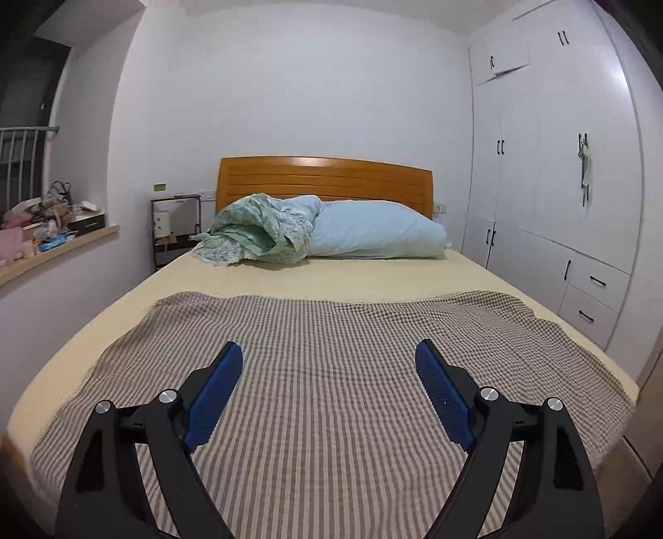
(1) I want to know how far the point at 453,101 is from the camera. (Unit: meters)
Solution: 1.782 meters
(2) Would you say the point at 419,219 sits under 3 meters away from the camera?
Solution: yes
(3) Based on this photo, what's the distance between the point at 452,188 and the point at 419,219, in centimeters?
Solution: 98.1 centimeters
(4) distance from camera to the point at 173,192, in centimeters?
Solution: 166.5 centimeters
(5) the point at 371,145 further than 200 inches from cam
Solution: no
